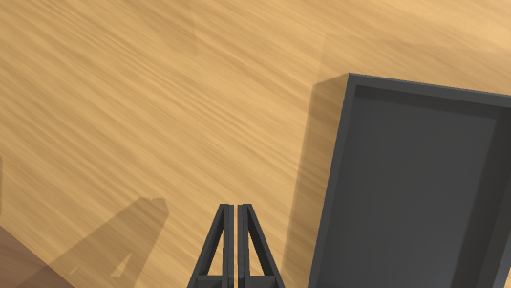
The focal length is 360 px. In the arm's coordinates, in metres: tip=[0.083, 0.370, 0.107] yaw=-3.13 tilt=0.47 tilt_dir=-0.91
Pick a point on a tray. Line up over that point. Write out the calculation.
Tray: pixel (424, 188)
Where the gripper would land: (269, 166)
Error right in the image ≈ 0.067 m
Error up in the image ≈ -0.003 m
Image right, in the arm's axes = (cos(yaw), sin(yaw)) = (cos(-3.13), sin(-3.13)) = (-1.000, -0.012)
Image up, in the arm's axes = (-sin(yaw), cos(yaw)) = (0.012, -1.000)
Move = error right * image right + error up * image up = 0.067 * (-1.000, -0.012) + (-0.003) * (0.012, -1.000) = (-0.067, 0.002) m
New position = tip + move = (0.083, 0.370) + (-0.067, 0.002) = (0.016, 0.372) m
Distance to move = sqrt((-0.067)^2 + 0.002^2) = 0.067 m
Lined up before the move (within 0.02 m)? 0.067 >= 0.02, so no
